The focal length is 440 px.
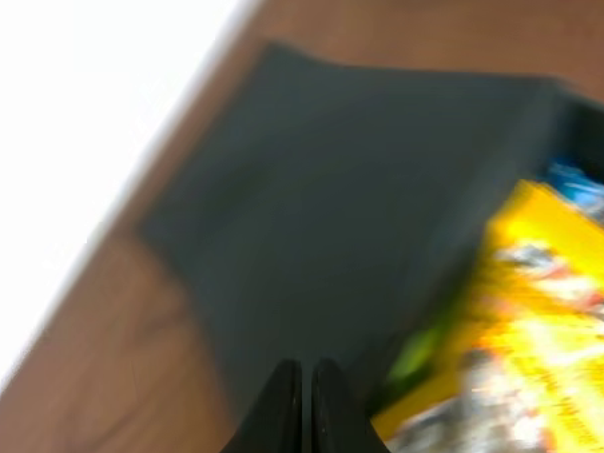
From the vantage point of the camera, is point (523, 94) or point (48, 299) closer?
point (523, 94)

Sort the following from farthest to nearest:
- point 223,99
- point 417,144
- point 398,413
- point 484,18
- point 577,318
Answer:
point 223,99 > point 484,18 > point 417,144 > point 398,413 > point 577,318

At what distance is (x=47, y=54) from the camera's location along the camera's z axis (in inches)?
11.80

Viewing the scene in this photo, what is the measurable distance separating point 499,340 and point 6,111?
1.106 ft

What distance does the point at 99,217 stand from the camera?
387 mm

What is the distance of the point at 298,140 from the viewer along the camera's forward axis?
0.312 meters

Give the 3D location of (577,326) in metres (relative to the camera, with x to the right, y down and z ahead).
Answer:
(0.110, 0.040, 0.171)

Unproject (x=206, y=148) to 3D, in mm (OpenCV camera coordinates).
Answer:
(-80, -65, 363)

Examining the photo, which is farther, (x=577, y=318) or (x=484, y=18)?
(x=484, y=18)

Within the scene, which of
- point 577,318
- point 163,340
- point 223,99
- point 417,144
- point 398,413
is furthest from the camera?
point 223,99

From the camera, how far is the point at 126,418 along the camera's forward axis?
315mm

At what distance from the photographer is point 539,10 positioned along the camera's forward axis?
274 mm

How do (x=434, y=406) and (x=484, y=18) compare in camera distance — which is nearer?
(x=434, y=406)

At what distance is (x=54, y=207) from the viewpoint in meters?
0.355

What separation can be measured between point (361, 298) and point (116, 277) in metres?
0.244

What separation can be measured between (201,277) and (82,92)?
0.547 feet

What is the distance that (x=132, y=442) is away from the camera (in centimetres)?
30.6

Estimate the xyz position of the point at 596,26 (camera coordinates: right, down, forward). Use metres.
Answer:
(0.176, -0.120, 0.256)

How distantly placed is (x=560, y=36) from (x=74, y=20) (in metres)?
0.321

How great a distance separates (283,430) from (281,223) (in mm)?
212

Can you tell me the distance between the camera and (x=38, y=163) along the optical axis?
1.082 feet

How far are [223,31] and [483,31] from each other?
0.713 feet

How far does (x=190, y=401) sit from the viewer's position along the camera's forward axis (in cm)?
29.6
